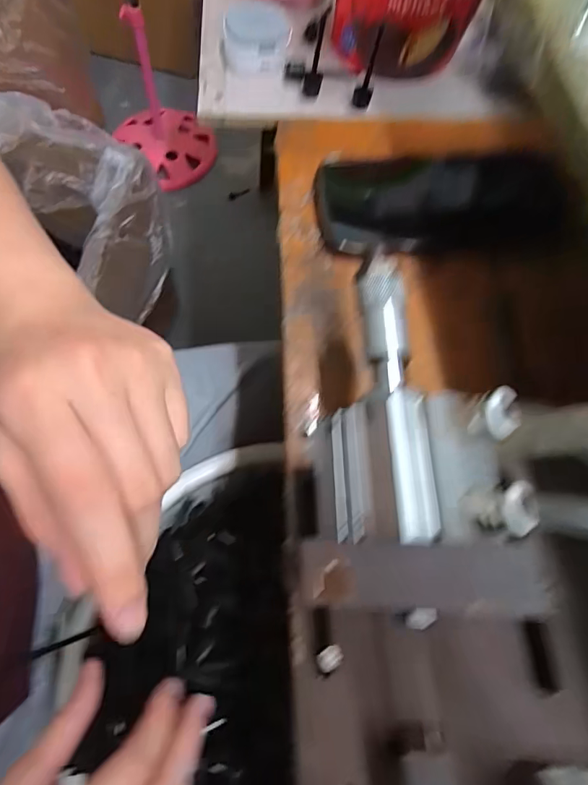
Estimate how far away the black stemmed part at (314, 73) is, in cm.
35.4
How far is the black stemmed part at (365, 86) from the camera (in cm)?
34.9
